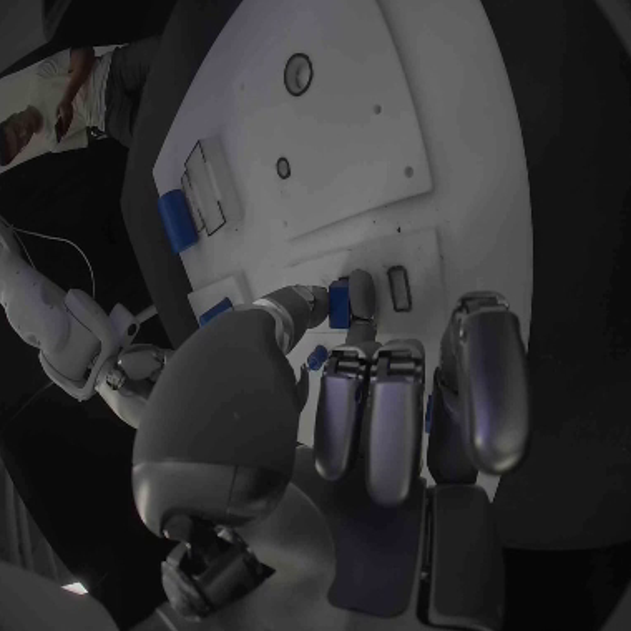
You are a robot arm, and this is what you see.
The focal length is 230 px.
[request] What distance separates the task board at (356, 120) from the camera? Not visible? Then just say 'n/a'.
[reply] around 10.0 cm
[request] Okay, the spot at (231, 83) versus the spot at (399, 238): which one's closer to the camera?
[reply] the spot at (399, 238)
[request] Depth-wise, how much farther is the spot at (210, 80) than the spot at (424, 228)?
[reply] around 3.4 cm
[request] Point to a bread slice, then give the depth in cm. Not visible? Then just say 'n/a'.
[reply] n/a
